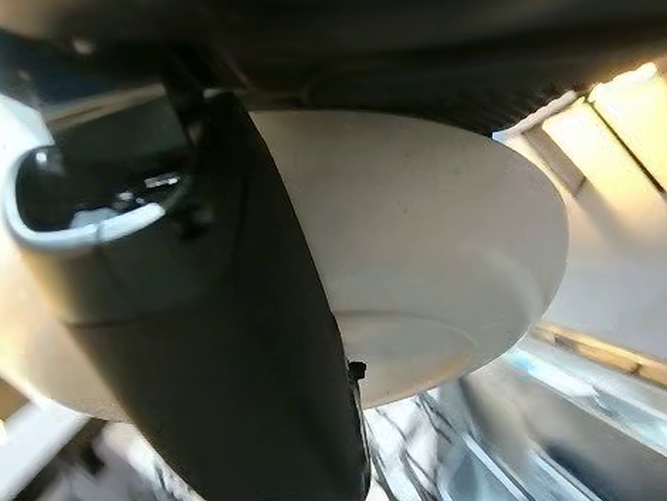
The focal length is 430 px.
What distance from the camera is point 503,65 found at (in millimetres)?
65

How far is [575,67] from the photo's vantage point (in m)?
0.07

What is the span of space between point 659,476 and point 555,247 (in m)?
0.16

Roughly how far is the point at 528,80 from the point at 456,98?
0.036ft

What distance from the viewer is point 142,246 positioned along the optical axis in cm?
5.5

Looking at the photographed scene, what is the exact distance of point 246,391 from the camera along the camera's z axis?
7.1 centimetres

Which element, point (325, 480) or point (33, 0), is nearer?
point (33, 0)

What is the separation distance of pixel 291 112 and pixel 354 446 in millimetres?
71

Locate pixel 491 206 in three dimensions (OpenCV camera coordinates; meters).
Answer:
(0.036, -0.010, 0.098)

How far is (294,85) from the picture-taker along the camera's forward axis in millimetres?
67

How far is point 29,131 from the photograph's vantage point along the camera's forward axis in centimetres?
9.7

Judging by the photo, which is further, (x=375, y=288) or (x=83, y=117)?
(x=375, y=288)

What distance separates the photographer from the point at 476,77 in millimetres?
67

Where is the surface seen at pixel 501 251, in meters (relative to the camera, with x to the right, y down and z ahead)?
(0.041, 0.000, 0.104)

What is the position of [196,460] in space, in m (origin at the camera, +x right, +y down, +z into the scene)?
(-0.027, 0.041, 0.081)

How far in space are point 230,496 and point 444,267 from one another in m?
0.07

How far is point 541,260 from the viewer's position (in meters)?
0.11

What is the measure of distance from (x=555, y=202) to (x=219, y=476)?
0.10 meters

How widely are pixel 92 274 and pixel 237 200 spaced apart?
2.1cm

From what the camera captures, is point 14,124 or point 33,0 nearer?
point 33,0

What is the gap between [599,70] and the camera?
0.219 feet
